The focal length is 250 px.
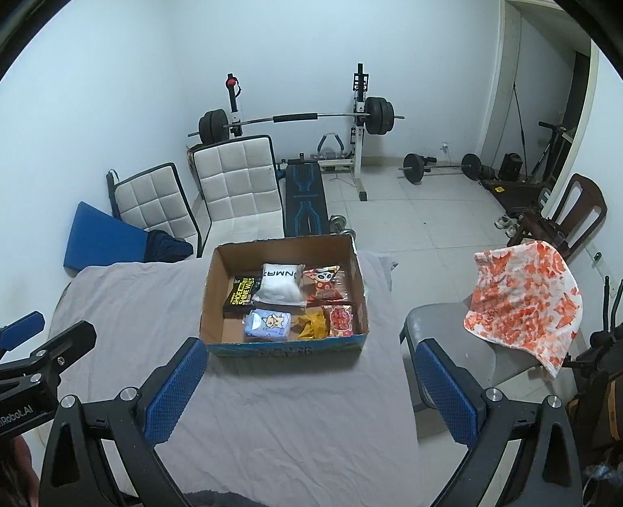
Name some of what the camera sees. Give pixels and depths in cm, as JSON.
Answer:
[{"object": "orange-and-white patterned cloth", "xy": [524, 304], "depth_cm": 64.1}, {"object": "open cardboard box", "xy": [212, 293], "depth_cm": 54.4}, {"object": "grey sheet-covered table", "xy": [129, 309], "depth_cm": 60.9}, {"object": "yellow bag", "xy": [312, 323], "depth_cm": 52.4}, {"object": "grey chair", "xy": [443, 329], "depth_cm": 86.7}, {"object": "black wipes pack", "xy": [242, 295], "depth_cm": 59.7}]

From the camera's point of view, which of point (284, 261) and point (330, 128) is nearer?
point (284, 261)

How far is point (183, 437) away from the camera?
1.282 ft

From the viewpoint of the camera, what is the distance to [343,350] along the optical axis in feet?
1.75

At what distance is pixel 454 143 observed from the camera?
2.27 metres

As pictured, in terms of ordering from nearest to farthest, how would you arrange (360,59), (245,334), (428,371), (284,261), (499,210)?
(428,371) → (245,334) → (284,261) → (360,59) → (499,210)

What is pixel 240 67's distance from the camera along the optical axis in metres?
1.60

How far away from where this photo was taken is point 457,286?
4.803 feet

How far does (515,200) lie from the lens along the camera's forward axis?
2.00 meters

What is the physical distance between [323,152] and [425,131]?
1.10 metres

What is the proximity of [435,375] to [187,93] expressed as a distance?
243.8 centimetres

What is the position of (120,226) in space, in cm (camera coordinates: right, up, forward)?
(-93.7, 14.9, 96.6)

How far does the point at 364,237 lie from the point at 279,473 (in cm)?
158.9

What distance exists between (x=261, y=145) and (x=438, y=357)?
1.19 metres

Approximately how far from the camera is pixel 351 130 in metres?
2.09

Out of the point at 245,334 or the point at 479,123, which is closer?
the point at 245,334

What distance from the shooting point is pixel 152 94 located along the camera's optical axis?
1233 millimetres

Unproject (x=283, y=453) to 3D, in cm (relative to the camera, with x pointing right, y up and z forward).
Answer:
(-5.8, -40.3, 38.5)
